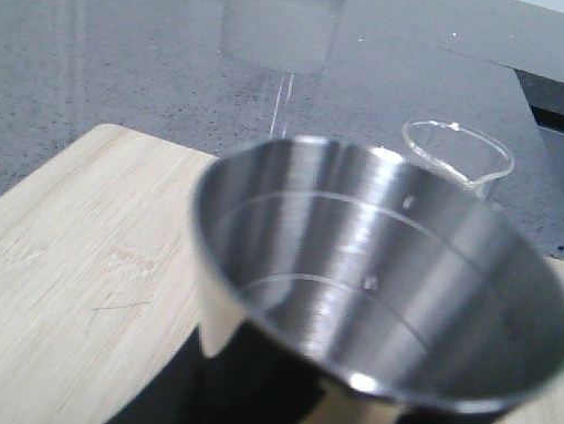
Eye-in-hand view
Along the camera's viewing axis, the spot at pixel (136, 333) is 194 mm out.
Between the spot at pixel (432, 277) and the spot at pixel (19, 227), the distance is 178 mm.
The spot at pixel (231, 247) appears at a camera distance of 111 mm.
